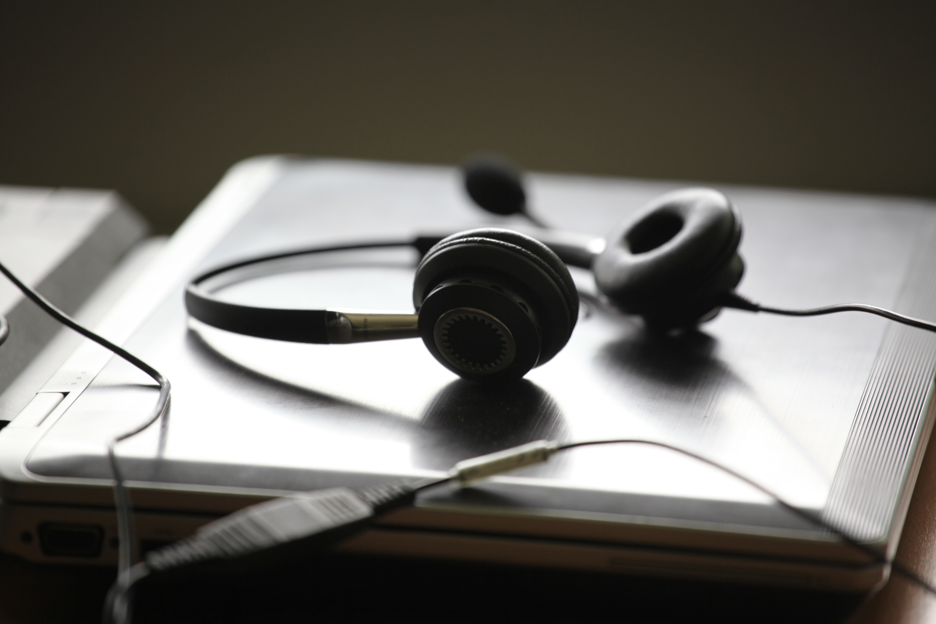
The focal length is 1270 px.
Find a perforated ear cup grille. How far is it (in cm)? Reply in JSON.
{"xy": [474, 341], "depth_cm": 43.1}
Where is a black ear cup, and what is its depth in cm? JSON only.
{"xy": [493, 303], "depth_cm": 42.3}
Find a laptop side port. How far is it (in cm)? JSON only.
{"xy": [70, 540], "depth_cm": 39.1}
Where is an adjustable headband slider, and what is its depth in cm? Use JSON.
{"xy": [369, 326], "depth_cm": 45.7}
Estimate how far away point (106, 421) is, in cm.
41.7
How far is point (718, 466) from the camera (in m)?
0.388
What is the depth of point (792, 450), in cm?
40.7
